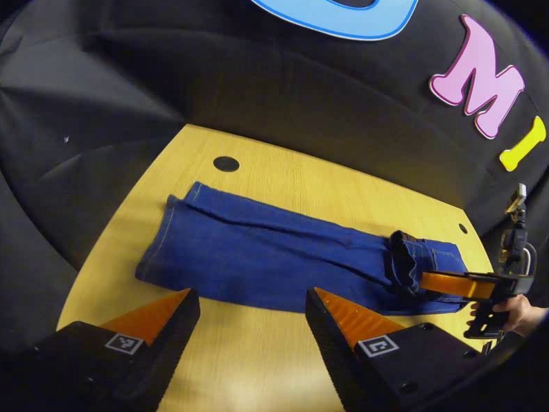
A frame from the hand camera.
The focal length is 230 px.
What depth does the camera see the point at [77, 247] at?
40.2 centimeters
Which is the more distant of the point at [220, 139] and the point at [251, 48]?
the point at [220, 139]
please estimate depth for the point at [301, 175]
50.2 centimeters
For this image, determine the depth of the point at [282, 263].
31.7 centimeters
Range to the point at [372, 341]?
7.4 centimeters
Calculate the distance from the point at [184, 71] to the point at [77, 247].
56.1 centimeters
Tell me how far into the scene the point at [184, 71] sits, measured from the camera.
34.0 centimeters
